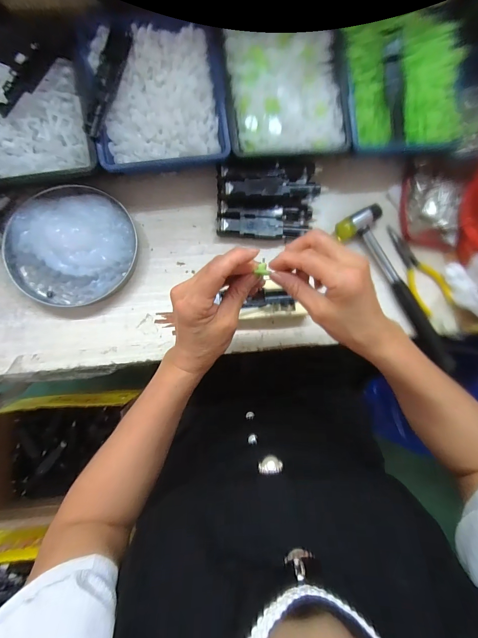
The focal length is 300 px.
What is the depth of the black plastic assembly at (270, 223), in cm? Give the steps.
Opposite edges: (216, 220), (310, 223)
True size parallel to the image plane: about 12.0 cm
Apparent size = sqrt((310 - 216)^2 + (223 - 220)^2) = 94 px
Distance from the camera = focal length * true size / apparent size = 300 * 12.0 / 94 = 38.3 cm
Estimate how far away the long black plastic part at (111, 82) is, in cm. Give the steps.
Opposite edges: (123, 27), (89, 136)
True size parallel to the image plane: about 12.4 cm
Apparent size = sqrt((123 - 89)^2 + (136 - 27)^2) = 114 px
Distance from the camera = focal length * true size / apparent size = 300 * 12.4 / 114 = 32.6 cm
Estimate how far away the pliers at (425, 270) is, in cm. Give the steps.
Opposite edges: (388, 227), (454, 305)
True size parallel to the image plane: about 13.5 cm
Apparent size = sqrt((454 - 388)^2 + (305 - 227)^2) = 102 px
Distance from the camera = focal length * true size / apparent size = 300 * 13.5 / 102 = 39.7 cm
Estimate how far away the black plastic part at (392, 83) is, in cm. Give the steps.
Opposite edges: (392, 37), (395, 144)
True size parallel to the image plane: about 12.8 cm
Apparent size = sqrt((395 - 392)^2 + (144 - 37)^2) = 107 px
Distance from the camera = focal length * true size / apparent size = 300 * 12.8 / 107 = 35.9 cm
